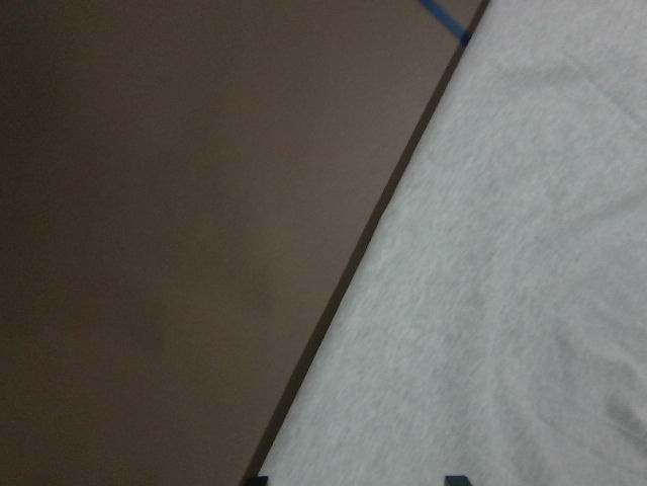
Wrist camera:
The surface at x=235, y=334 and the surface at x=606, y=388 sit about 200 mm from each other.
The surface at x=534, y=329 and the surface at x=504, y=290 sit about 27 mm from each other.
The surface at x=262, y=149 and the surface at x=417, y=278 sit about 94 mm from each other.
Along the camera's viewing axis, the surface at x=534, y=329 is 240 mm out.
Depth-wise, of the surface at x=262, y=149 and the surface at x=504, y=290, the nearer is the surface at x=262, y=149.
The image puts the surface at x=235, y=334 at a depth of 197 mm.
